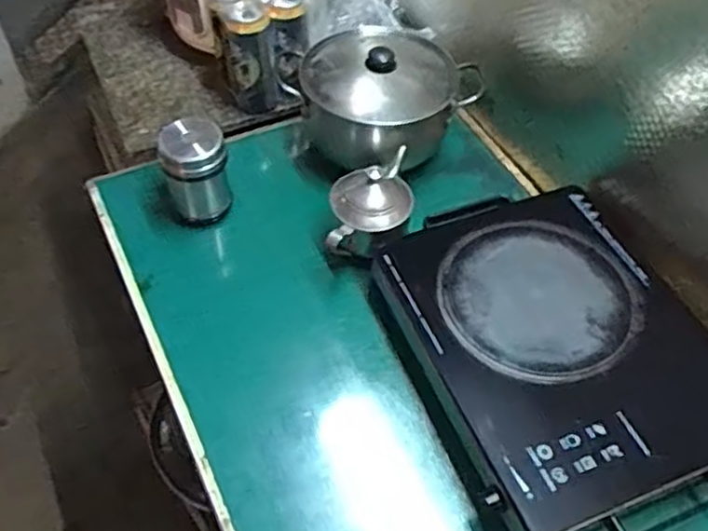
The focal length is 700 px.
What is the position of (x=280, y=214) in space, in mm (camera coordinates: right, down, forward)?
(-107, -74, 1021)

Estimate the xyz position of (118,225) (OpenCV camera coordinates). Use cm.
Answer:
(-33.7, -5.7, 100.2)

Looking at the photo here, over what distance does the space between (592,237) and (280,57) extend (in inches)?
20.97

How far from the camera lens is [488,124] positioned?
1138 millimetres

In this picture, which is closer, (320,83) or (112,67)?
(320,83)

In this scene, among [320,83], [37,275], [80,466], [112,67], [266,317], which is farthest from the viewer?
[37,275]

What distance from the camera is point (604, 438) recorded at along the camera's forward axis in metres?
0.718

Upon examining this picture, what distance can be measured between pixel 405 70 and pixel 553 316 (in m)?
0.456

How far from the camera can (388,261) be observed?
2.866ft

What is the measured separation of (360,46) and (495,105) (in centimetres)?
24.1

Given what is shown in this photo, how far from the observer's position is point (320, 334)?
88.5 centimetres

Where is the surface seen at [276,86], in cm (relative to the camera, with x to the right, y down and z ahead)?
(-12.7, -29.4, 114.5)

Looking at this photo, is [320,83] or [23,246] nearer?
[320,83]

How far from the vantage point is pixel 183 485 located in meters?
1.351

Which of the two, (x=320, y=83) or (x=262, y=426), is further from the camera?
(x=320, y=83)

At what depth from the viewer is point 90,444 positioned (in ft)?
5.112

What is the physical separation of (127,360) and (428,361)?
1.034 meters

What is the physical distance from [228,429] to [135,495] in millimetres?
908

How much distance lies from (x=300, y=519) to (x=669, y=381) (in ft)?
1.996

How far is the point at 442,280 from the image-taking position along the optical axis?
847 millimetres

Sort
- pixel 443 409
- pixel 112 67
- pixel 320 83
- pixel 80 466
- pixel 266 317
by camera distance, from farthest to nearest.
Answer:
pixel 80 466 → pixel 112 67 → pixel 320 83 → pixel 266 317 → pixel 443 409

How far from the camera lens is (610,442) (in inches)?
28.23

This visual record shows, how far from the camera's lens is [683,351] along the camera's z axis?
101.8 centimetres
